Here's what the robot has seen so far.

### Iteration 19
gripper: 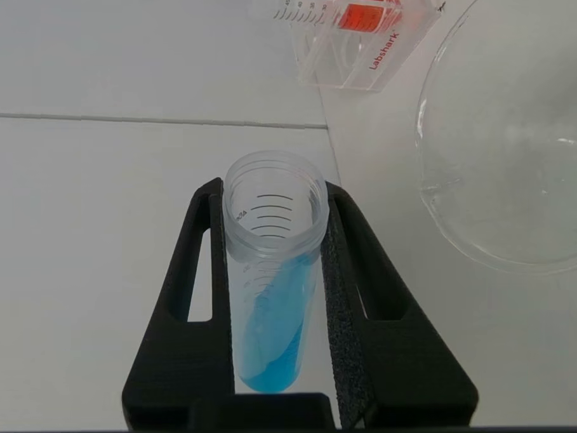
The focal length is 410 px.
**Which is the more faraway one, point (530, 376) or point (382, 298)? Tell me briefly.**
Point (530, 376) lies farther out.

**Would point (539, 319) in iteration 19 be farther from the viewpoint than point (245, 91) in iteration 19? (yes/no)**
No


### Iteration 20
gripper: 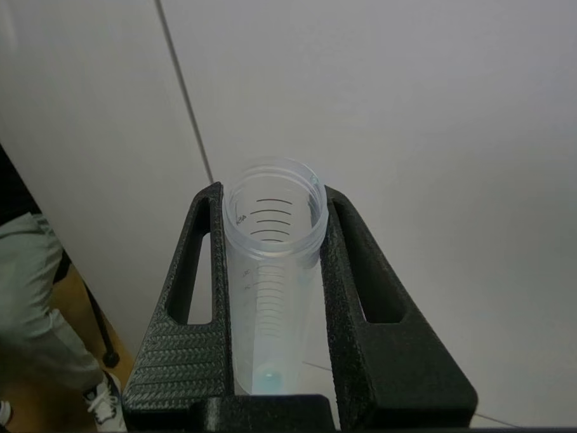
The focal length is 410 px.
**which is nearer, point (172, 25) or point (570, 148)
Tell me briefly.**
The nearer one is point (570, 148).

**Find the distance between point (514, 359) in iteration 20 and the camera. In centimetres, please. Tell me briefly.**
Point (514, 359) in iteration 20 sits about 43.8 cm away.


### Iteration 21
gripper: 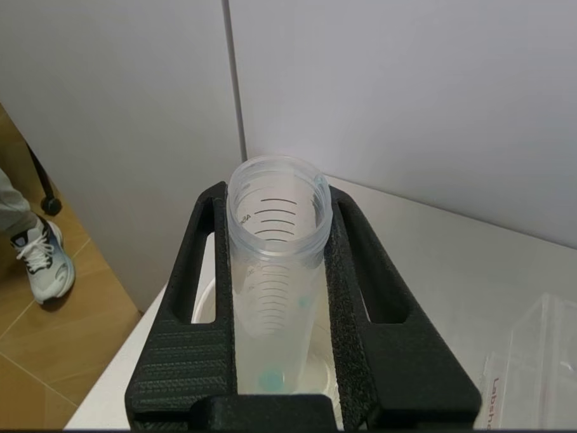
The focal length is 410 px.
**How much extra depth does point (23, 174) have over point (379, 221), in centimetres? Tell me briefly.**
Just about 123.1 cm.


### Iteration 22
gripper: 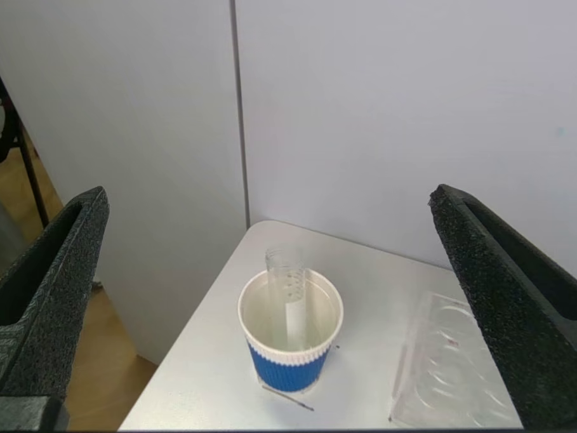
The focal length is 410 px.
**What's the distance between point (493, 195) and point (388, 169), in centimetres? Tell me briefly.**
Estimated: 9.4 cm.

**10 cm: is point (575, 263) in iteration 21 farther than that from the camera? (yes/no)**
Yes

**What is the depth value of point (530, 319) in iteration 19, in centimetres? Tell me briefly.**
I'd say 25.1 cm.

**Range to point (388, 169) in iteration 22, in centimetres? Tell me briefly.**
Approximately 41.5 cm.

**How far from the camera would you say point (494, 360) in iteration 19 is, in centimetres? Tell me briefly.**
I'd estimate 27.6 cm.

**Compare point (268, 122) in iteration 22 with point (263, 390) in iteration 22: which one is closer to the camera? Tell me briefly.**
Point (263, 390) in iteration 22 is closest.

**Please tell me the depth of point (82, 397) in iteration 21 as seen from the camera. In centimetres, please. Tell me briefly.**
Point (82, 397) in iteration 21 sits about 99.0 cm away.

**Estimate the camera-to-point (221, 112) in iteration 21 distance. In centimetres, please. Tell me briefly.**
Depth: 36.0 cm.

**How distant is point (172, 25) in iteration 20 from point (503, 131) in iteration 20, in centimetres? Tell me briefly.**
Best guess: 28.1 cm.

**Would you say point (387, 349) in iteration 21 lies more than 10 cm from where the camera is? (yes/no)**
No

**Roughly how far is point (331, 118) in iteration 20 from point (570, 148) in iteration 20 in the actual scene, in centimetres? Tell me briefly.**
The distance is about 16.4 cm.

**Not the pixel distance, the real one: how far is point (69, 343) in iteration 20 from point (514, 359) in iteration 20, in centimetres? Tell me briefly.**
Approximately 124.4 cm.

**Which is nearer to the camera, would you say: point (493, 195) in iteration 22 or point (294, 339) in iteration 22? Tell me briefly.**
Closer: point (294, 339) in iteration 22

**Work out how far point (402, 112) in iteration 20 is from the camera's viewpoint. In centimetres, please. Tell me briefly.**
Around 32.2 cm.

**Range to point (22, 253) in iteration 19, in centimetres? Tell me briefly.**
Depth: 29.7 cm.

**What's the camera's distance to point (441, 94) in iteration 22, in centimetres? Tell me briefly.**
Depth: 34.8 cm.

